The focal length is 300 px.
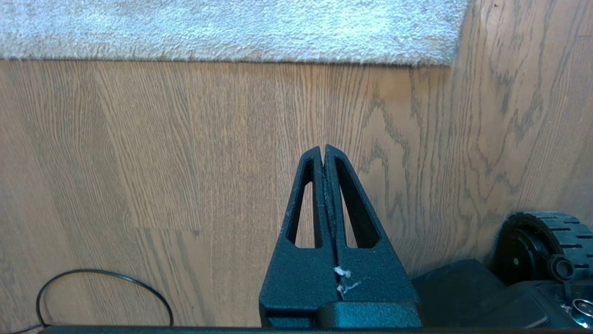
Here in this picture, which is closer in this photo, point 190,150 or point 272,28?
point 272,28

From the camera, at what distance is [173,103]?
432 millimetres

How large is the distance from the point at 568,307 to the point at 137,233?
0.61 metres

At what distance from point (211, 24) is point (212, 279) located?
44.0cm

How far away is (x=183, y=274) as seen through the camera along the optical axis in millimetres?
570

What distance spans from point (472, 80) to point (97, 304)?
0.79 metres

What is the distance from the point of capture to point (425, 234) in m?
0.51

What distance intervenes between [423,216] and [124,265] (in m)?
0.55

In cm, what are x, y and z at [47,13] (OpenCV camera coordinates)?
(-31.9, -20.2, 38.3)

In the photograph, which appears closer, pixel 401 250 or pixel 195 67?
pixel 195 67

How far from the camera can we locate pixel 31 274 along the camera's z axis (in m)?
0.59

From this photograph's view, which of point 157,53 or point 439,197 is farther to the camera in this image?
point 439,197

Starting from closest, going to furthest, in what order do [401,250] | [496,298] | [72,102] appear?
[496,298], [72,102], [401,250]

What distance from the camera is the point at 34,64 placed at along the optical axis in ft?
1.37

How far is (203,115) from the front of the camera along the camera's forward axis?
1.435 ft

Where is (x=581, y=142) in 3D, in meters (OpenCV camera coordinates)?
(0.414, -0.042, 0.432)

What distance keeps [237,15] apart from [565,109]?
464 millimetres

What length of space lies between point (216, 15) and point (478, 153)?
1.365 feet

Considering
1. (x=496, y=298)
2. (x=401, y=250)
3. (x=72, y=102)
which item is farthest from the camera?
(x=401, y=250)

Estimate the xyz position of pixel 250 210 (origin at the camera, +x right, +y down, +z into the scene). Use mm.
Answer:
(-77, 65, 503)

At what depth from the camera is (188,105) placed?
0.43 m

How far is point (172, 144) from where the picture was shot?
0.46 m

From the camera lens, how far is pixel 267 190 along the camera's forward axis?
1.595ft
